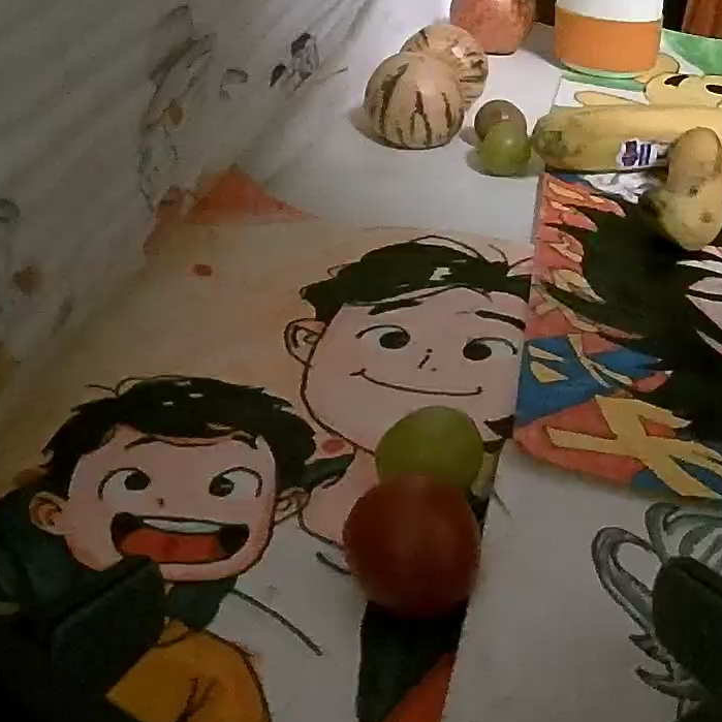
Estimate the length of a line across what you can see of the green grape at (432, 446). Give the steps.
True span ≈ 2.7 cm
Edge pixels: (381, 438), (485, 456)
Apparent span = sqrt((485 - 381)^2 + (456 - 438)^2) = 106 px
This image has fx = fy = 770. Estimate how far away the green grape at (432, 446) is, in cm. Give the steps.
Depth = focal length * true span / apparent span = 770 * 2.7 / 106 = 19.6 cm
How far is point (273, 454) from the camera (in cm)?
21.4
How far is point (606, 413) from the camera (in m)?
0.227
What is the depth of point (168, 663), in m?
0.158
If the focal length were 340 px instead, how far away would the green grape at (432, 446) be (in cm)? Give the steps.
Depth = focal length * true span / apparent span = 340 * 2.7 / 106 = 8.7 cm
